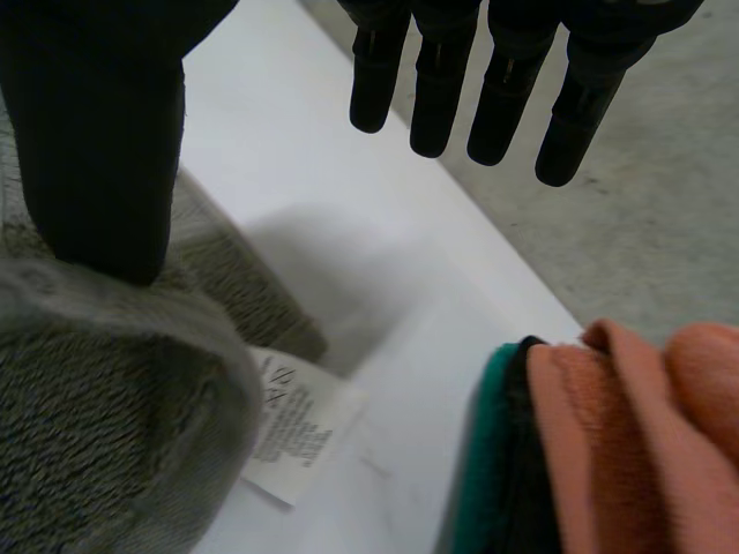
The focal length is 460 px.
Comparing the white care label located at x=296, y=421 with point x=684, y=203, the object at greater depth is point x=684, y=203.
Point x=396, y=409 is at a depth of 22 cm.
The distance from the camera to point x=729, y=186 exceeds that to point x=368, y=365 by 20 cm.
The distance from the camera to point x=343, y=401 is 20 cm.
